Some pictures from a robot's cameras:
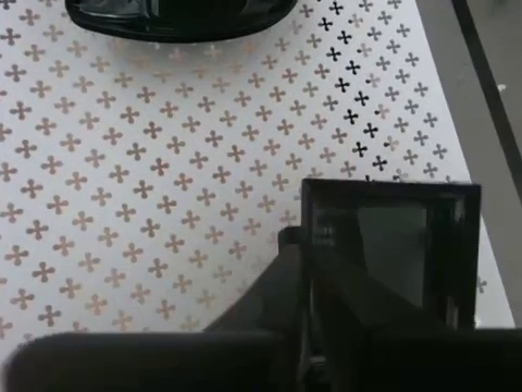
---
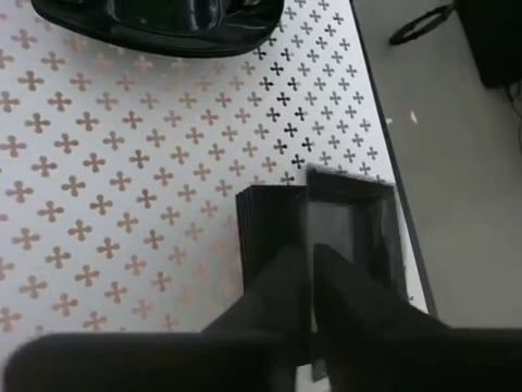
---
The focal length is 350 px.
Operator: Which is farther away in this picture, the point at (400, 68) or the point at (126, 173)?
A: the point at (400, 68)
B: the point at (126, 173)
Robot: A
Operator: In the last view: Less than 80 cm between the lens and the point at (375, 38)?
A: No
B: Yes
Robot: A
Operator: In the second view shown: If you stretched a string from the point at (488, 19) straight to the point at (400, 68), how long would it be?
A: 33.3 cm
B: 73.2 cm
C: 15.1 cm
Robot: B
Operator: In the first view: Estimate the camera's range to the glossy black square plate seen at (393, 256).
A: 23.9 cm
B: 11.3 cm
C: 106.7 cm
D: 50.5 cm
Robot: B
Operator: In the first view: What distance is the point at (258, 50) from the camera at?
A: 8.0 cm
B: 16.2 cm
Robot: B
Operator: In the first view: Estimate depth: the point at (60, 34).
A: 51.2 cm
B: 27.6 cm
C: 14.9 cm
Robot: C
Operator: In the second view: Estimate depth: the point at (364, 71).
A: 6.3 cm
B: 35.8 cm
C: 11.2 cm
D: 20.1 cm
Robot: D
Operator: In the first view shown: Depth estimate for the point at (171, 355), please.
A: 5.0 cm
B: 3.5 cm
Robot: B
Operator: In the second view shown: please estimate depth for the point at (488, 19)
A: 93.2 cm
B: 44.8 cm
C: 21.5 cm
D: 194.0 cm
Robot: D
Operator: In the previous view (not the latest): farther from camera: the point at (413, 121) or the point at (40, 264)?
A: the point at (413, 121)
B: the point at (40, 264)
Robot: A
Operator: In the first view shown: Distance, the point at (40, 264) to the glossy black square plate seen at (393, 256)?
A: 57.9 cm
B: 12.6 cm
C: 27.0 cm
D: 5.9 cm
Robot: B
